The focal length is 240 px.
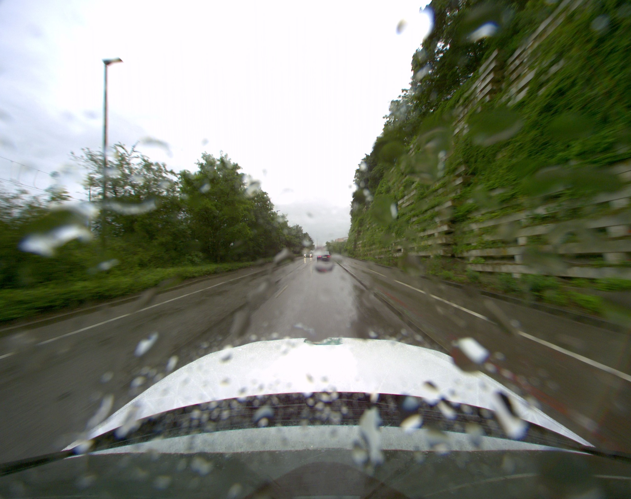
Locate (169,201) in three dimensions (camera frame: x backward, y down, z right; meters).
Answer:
(-13.41, -2.63, -8.53)

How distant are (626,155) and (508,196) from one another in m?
3.09

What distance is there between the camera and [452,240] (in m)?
11.3

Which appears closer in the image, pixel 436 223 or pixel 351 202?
pixel 436 223

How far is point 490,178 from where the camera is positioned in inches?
387

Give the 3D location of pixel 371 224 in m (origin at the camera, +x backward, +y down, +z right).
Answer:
(-31.52, -3.07, 6.95)

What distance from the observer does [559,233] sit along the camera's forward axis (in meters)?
6.52

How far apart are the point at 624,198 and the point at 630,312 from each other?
121 inches

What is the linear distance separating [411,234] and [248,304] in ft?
40.3

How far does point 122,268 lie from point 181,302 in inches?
163

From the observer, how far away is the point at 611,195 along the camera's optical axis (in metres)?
5.34

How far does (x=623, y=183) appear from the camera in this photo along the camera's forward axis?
204 inches

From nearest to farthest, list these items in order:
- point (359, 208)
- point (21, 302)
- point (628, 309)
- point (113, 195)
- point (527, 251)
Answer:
point (628, 309) → point (21, 302) → point (527, 251) → point (113, 195) → point (359, 208)

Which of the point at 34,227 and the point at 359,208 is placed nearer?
the point at 34,227

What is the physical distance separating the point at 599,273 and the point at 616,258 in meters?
0.44

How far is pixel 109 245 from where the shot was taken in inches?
395

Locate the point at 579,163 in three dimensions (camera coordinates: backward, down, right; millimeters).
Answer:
(-6091, -2150, 6696)

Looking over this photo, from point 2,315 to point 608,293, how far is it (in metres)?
11.8

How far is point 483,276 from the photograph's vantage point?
8.59 m

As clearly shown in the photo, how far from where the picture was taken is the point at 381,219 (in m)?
25.5

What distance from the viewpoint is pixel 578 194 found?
19.4 ft

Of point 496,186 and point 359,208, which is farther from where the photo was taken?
point 359,208

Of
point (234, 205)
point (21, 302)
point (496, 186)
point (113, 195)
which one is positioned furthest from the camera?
point (234, 205)
